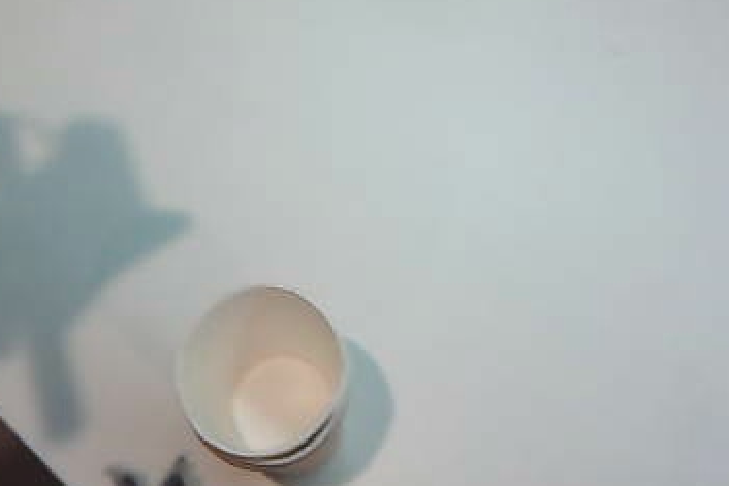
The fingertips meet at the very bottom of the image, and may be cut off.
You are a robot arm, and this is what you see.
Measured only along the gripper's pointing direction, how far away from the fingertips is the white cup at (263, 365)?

29.4 cm

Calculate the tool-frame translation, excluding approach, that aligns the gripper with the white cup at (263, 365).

right by 1.2 cm and down by 29.2 cm

